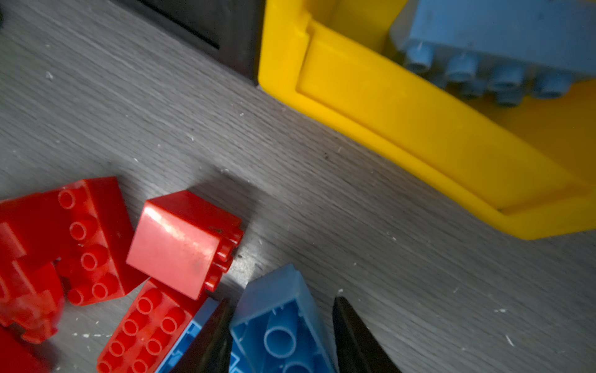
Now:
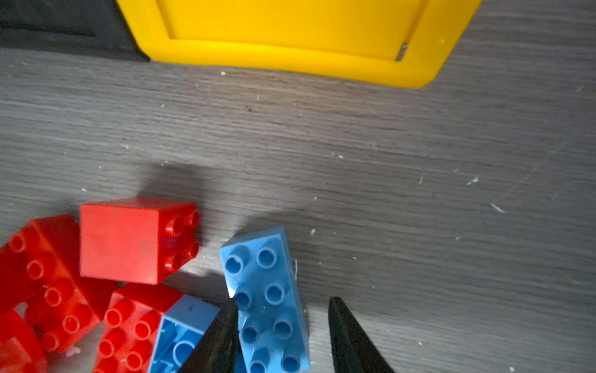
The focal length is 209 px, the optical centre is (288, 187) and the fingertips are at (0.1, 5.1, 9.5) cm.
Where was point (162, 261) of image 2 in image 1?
[206, 280]
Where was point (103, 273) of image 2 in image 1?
[150, 271]
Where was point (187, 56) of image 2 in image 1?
[302, 107]
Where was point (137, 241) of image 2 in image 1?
[189, 256]
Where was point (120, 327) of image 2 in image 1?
[149, 314]
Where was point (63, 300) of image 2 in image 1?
[97, 267]
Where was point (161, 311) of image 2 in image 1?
[187, 311]
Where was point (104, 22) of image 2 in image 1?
[235, 46]
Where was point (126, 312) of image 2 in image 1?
[156, 302]
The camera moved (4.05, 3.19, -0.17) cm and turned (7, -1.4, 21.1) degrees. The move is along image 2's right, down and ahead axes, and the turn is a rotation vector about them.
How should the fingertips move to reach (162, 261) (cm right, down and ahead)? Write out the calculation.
Match in image 1: (206, 280)
Lens distortion: small
With the camera's turn undone = (206, 280) rotated by (-7, 1.4, -21.1) degrees = (252, 336)
Disparity in x = 252 - 162 = 90 px
Pixels from centre = 252 - 288 = -36 px
Depth = (focal length * move right - pixels from centre * move ahead) / disparity = (209 * 4.05 - (-36) * (-0.17)) / 90 = (846.45 - 6.12) / 90 = 840.33 / 90 = 9.3 cm
Right of the camera: about -5.6 cm
Down from the camera: about 3.1 cm
From the fingertips = (right, down, depth) - fingertips = (-5.6, 3.1, 9.3) - (0.1, 5.1, 9.5) = (-5.7, -2.0, -0.2) cm
Would the fingertips close on that exact spot? no
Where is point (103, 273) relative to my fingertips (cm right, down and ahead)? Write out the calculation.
Match in image 1: (150, 271)
Lens distortion: small
With the camera's turn undone = (150, 271) rotated by (-7, 1.4, -21.1) degrees = (194, 348)
Disparity in x = 194 - 103 = 91 px
Pixels from centre = 194 - 288 = -94 px
Depth = (focal length * move right - pixels from centre * move ahead) / disparity = (209 * 4.05 - (-94) * (-0.17)) / 91 = (846.45 - 15.98) / 91 = 830.47 / 91 = 9.1 cm
Right of the camera: about -8.1 cm
Down from the camera: about 3.5 cm
From the fingertips = (right, down, depth) - fingertips = (-8.1, 3.5, 9.1) - (0.1, 5.1, 9.5) = (-8.2, -1.6, -0.4) cm
Would the fingertips close on that exact spot? no
